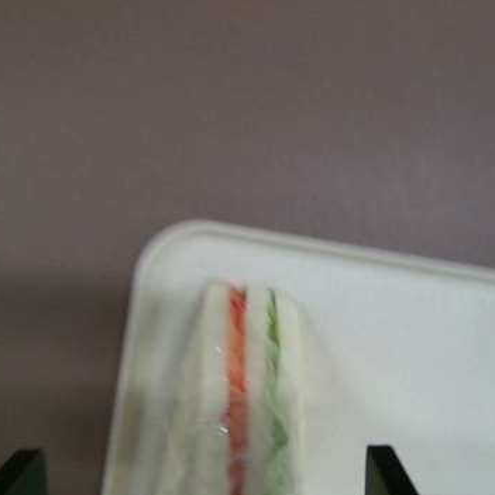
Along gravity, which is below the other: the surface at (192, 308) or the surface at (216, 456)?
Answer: surface at (192, 308)
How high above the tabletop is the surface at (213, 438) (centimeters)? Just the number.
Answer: 2.8
